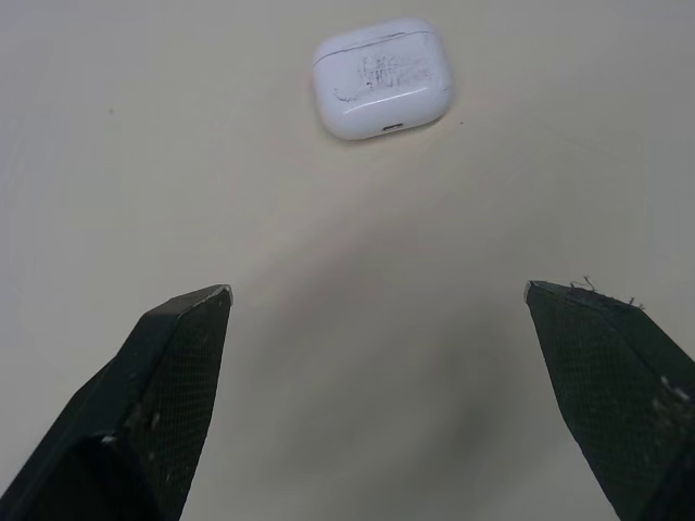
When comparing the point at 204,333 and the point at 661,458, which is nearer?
the point at 661,458

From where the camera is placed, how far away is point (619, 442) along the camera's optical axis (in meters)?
0.07

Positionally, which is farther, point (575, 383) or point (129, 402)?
point (575, 383)

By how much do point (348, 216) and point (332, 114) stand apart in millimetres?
37

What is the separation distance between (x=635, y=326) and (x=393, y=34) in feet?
0.43

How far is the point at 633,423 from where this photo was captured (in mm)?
65

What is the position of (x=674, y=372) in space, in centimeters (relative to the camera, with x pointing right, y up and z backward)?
(4.7, -1.6, -6.1)

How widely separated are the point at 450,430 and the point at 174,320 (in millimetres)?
72

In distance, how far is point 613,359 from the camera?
0.228ft

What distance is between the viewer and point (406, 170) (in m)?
0.16

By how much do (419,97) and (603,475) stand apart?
123 millimetres

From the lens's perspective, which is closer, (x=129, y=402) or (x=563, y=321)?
(x=129, y=402)

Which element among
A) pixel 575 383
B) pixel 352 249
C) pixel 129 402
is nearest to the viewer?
pixel 129 402

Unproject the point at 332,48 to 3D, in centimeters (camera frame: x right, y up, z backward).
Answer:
(-0.5, 7.9, -15.7)

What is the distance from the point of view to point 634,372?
65 millimetres

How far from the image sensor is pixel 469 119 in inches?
6.42

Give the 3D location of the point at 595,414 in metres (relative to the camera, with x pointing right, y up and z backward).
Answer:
(0.044, -0.027, -0.074)

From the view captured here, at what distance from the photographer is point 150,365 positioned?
0.06m

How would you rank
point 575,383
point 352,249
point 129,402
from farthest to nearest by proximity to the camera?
point 352,249
point 575,383
point 129,402

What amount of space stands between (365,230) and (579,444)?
0.10 m

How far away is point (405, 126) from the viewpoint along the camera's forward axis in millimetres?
154

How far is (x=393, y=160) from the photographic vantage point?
16.2cm

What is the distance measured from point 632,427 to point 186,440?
0.07m
